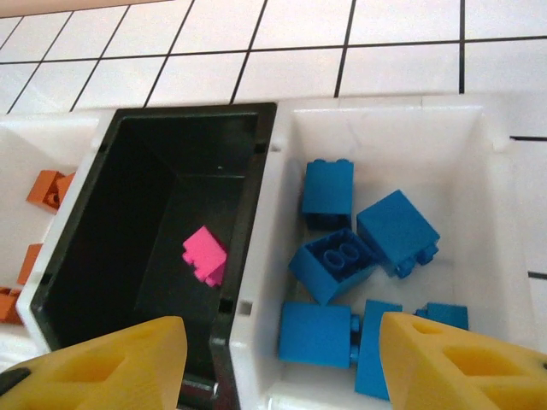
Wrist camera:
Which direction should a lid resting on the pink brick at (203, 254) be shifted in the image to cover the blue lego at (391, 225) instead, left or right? Right
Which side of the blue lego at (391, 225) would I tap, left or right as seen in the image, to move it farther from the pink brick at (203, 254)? Left
